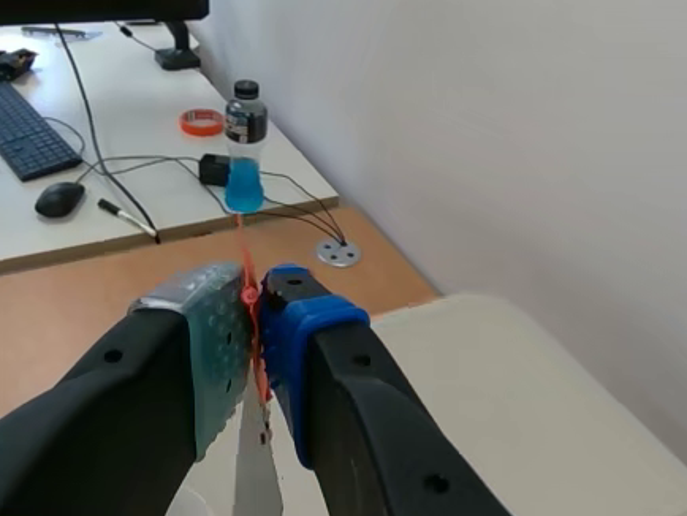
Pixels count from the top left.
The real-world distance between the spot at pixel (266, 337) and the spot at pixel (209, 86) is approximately 144.4 centimeters.
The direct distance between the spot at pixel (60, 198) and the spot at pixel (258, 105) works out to 36.7 centimeters.
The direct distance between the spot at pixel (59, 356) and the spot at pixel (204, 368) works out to 76.8 centimeters.
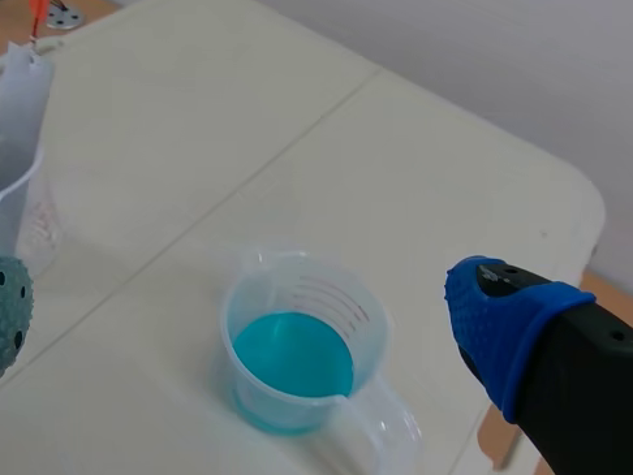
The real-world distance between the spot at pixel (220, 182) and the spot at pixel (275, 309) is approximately 15.8 centimeters.
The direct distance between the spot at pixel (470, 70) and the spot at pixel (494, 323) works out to 63.9 centimeters.
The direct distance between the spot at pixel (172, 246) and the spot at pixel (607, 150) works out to 53.5 centimeters.
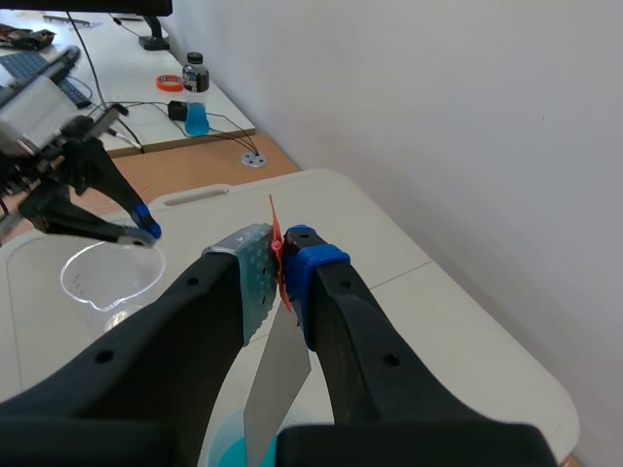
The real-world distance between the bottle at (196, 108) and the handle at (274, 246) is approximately 105.5 centimeters.
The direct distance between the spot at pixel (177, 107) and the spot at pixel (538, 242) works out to 99.3 centimeters.
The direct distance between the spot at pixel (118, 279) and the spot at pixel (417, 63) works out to 58.4 centimeters.
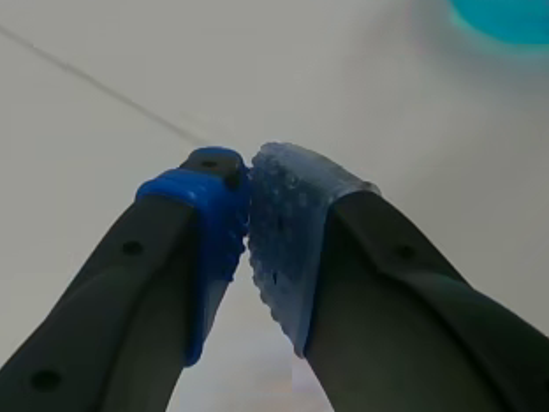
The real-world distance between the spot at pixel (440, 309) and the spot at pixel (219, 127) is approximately 24.4 centimeters.
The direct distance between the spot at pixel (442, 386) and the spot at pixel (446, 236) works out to 20.2 centimeters.
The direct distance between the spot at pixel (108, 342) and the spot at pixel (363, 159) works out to 23.1 centimeters.
